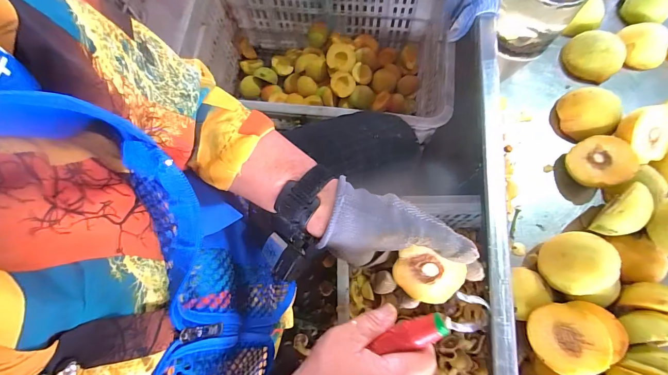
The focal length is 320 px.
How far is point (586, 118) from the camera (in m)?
0.368
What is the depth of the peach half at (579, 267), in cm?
32.4
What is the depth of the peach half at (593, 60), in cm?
41.3
